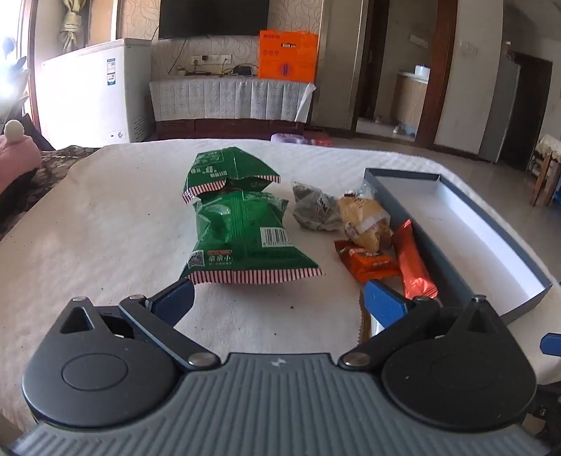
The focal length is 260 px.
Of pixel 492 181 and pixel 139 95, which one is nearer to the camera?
pixel 139 95

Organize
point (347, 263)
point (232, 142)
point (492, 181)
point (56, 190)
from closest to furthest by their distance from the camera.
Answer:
point (347, 263), point (56, 190), point (232, 142), point (492, 181)

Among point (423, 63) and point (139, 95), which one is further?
point (423, 63)

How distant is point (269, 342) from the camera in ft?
0.652

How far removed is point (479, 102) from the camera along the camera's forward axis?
2.189 m

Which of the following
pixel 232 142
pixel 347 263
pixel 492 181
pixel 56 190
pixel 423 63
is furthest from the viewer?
pixel 423 63

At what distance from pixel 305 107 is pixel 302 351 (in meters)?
1.893

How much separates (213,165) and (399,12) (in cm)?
407.3

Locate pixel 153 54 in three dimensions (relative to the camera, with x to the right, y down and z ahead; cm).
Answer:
(-114.4, -148.3, 180.3)

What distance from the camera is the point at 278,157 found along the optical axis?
528mm

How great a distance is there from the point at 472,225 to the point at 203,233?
417 millimetres

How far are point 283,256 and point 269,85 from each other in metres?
1.801

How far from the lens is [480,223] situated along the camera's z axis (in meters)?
0.341

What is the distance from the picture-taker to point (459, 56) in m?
1.891

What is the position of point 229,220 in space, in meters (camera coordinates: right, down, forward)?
(-0.045, 0.001, 0.228)

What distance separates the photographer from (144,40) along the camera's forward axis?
151.2 centimetres

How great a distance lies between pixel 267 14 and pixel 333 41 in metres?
0.624

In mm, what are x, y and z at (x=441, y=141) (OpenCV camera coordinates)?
(1837, -890, 2486)

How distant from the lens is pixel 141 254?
26.6 cm

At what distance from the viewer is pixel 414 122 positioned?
9.516 ft

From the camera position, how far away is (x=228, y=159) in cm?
30.6

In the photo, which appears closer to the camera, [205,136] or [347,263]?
[347,263]

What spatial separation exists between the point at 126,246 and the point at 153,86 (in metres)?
1.873
